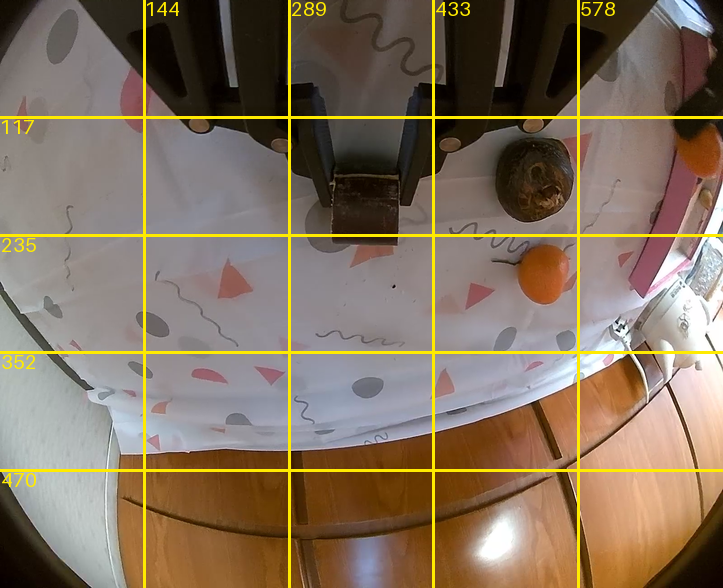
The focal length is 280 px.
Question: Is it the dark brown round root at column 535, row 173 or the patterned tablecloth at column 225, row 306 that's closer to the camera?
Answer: dark brown round root

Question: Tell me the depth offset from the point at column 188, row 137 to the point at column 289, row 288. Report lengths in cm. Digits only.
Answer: 6.7

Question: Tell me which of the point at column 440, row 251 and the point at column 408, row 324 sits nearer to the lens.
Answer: point at column 440, row 251

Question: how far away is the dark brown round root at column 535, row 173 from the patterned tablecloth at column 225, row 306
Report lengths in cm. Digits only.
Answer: 18.5

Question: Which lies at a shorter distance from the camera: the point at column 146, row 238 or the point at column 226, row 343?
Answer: point at column 146, row 238

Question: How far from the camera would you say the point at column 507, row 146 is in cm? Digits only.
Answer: 11.3

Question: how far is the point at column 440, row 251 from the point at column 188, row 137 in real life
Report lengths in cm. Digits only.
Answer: 14.0

